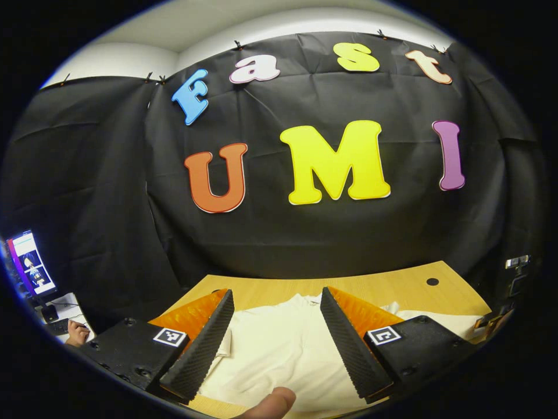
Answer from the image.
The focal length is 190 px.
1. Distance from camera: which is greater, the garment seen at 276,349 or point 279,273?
Point 279,273.
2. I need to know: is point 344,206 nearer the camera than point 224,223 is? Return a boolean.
True
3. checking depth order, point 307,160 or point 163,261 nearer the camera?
Point 307,160.
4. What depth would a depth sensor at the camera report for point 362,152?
54.5 centimetres.
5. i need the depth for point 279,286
65.2 centimetres.
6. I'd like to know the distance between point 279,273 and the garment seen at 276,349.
38.6 centimetres.
